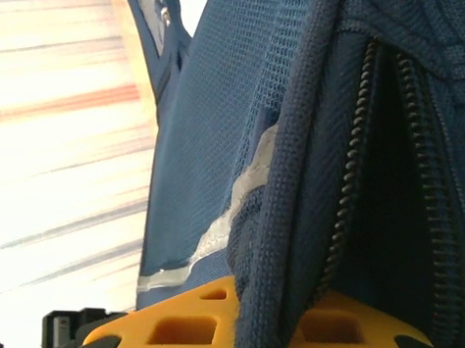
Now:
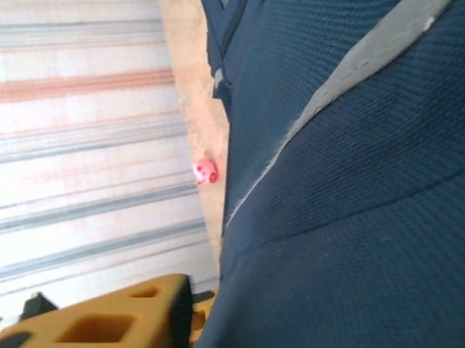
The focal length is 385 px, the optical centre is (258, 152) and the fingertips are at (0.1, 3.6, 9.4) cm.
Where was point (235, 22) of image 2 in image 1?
[166, 78]
